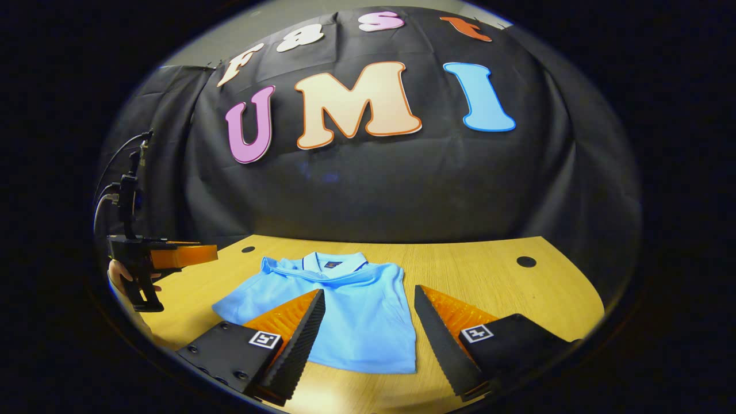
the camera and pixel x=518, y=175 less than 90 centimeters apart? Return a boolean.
True

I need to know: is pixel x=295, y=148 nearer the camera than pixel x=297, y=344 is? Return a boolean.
False

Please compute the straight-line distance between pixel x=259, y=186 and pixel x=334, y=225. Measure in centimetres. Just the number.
32.0

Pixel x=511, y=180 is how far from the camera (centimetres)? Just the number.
40.9

